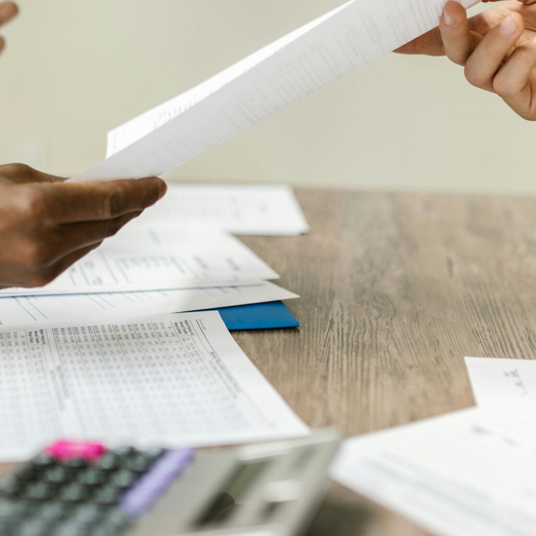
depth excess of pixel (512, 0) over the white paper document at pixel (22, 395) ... 25.2 cm
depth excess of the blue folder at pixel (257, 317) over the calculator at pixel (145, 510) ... 25.2 cm
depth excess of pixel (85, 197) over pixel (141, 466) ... 15.8 cm
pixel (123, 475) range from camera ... 43.5 cm
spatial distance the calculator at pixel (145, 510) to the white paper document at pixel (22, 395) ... 15.4 cm
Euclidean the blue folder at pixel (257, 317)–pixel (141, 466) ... 23.7 cm
